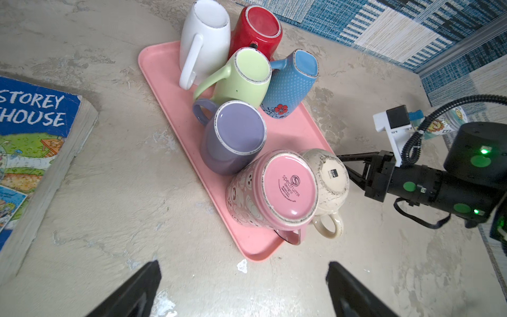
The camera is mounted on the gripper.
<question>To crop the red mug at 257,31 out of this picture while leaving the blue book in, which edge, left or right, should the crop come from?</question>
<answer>Right.</answer>
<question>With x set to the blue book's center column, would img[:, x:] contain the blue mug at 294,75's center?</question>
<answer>Yes.</answer>
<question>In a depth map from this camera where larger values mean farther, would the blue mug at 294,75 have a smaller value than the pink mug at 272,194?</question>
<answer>No.</answer>
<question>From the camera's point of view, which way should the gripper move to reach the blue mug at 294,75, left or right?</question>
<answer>Right.</answer>
